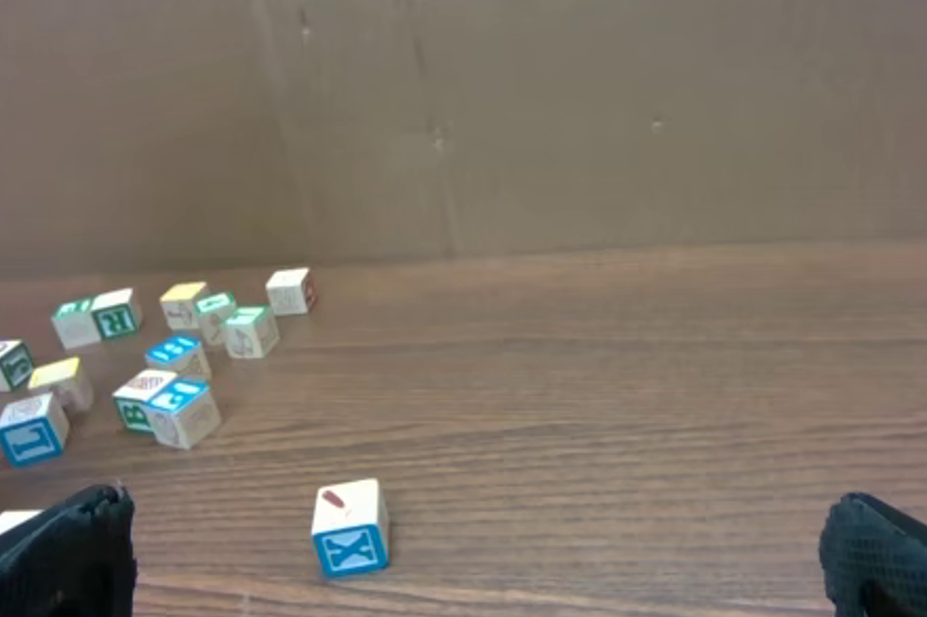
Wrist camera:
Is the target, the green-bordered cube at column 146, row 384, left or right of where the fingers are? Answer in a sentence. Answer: In this image, the green-bordered cube at column 146, row 384 sits on the gripper's left.
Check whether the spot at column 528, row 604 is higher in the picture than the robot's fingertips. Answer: No.
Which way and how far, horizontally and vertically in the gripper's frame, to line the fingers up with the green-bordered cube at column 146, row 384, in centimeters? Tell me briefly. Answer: It's 23.5cm to the left and 18.2cm down.
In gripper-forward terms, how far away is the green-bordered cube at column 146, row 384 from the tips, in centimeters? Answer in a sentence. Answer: Projected onto the approach axis, the distance from the fingertips to the green-bordered cube at column 146, row 384 comes to 30.7cm.
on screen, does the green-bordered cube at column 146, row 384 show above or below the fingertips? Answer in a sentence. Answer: In the image, the green-bordered cube at column 146, row 384 is above the fingertips.
